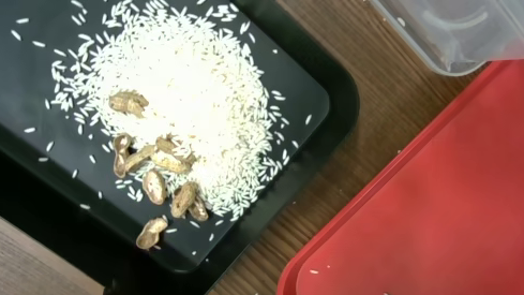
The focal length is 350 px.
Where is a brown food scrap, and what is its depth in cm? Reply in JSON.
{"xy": [152, 181], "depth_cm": 22.7}
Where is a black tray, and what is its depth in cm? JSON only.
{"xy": [29, 196], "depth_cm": 21.6}
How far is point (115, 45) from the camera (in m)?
0.207
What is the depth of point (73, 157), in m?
0.224
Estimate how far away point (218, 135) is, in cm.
21.4
